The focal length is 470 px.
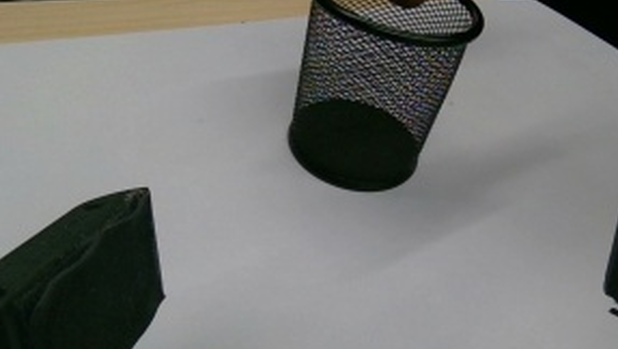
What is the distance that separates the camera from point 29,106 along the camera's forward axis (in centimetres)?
27.3

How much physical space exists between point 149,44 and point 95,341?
308 millimetres

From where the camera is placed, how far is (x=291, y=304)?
205 millimetres

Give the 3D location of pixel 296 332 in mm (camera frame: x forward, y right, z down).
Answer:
(195, -5, 67)

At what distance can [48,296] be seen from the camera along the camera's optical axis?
6.0cm

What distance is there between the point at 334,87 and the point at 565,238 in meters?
0.166

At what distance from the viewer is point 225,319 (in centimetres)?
19.5

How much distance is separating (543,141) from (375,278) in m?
0.203

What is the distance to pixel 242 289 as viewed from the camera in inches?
8.13

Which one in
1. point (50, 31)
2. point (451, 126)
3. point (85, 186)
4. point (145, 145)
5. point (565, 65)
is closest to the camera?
point (85, 186)

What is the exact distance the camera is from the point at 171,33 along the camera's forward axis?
360mm

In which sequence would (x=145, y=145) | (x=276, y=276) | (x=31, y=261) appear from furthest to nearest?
1. (x=145, y=145)
2. (x=276, y=276)
3. (x=31, y=261)

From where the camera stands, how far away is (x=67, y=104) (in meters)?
0.279

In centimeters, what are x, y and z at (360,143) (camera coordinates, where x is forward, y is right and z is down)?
(25.0, 2.8, -1.6)

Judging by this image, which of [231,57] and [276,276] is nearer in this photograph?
[276,276]

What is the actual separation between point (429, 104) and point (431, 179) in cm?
6.3

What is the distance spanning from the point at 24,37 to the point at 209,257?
241 mm

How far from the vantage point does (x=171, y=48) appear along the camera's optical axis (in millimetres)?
343

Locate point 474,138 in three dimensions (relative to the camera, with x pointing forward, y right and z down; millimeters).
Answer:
(326, 119, -25)

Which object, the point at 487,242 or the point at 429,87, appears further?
the point at 487,242

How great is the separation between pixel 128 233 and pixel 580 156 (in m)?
0.348

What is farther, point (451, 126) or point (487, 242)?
point (451, 126)

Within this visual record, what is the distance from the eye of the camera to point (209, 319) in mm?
194
